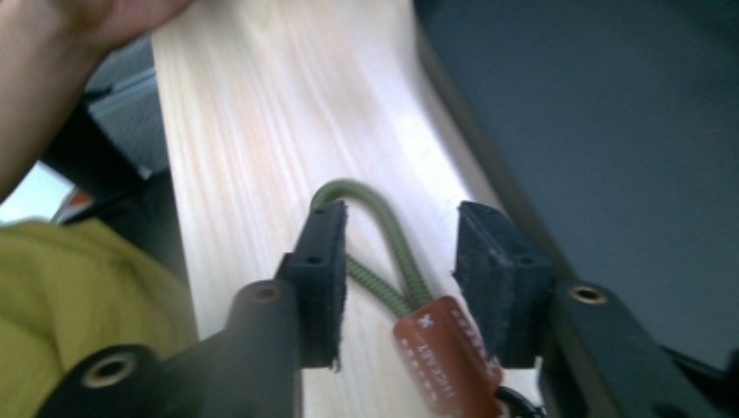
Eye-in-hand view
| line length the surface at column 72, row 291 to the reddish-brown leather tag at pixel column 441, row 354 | 0.202 meters |
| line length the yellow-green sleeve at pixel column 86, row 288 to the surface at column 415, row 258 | 0.185 meters |
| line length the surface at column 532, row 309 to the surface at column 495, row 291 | 0.007 meters |
